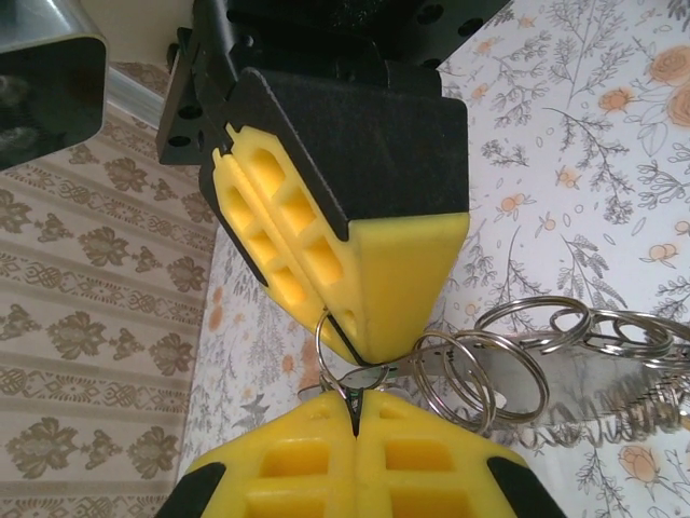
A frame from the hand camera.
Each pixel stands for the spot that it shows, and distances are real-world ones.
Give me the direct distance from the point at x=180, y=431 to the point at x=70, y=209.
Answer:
15 inches
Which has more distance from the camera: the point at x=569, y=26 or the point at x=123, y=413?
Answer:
The point at x=123, y=413
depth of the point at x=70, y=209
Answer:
25 inches
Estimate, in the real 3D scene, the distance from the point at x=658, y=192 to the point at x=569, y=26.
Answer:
7 inches
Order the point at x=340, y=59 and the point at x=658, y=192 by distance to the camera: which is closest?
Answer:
The point at x=340, y=59
